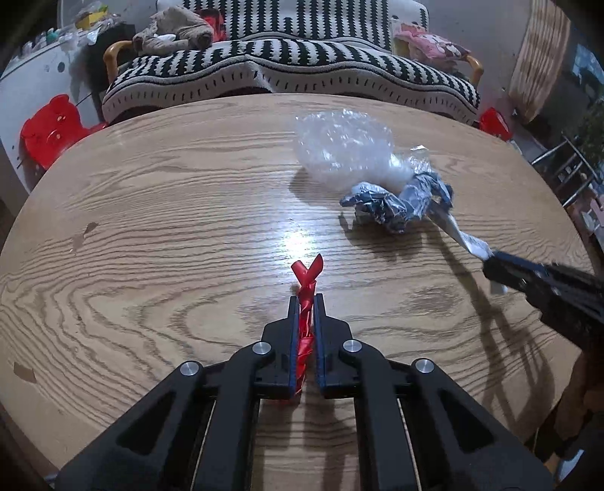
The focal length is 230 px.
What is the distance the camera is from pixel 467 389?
4.22 inches

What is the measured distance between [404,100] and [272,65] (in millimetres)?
512

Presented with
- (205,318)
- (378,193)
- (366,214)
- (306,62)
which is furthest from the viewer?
(306,62)

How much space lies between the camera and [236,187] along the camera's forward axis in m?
0.197

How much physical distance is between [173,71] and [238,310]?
85.5cm

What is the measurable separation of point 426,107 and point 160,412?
107.1 cm

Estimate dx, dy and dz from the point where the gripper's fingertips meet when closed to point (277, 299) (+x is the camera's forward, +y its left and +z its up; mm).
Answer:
(12, 16, 1)

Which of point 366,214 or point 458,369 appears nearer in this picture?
point 458,369

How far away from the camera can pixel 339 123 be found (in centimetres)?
18.5

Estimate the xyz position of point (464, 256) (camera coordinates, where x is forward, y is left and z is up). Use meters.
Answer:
(0.172, -0.146, -0.010)

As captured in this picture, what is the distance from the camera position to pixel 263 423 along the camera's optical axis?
0.322 ft

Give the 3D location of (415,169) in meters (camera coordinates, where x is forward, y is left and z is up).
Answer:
(0.179, -0.099, 0.066)

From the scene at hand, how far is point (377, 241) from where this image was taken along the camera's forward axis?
0.174 meters

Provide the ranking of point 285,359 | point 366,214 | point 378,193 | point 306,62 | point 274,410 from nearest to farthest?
point 285,359 < point 274,410 < point 378,193 < point 366,214 < point 306,62

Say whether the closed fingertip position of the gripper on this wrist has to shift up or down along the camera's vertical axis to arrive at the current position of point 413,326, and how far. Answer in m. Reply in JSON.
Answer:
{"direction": "down", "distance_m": 0.020}

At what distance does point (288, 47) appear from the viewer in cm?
59.9

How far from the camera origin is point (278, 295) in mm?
144

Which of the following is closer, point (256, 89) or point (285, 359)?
point (285, 359)

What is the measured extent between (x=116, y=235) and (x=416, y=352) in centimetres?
25.4

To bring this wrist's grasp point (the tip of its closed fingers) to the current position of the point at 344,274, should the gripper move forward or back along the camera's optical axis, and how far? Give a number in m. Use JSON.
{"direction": "forward", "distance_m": 0.025}

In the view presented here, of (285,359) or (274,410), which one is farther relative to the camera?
(274,410)

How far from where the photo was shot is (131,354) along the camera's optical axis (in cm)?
10.9

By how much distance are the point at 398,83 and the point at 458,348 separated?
0.893 m

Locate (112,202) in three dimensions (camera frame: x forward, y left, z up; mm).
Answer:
(181, 201, 45)

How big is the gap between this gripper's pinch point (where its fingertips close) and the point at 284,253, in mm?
44

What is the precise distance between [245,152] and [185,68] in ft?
2.244

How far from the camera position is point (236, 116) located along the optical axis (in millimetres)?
282
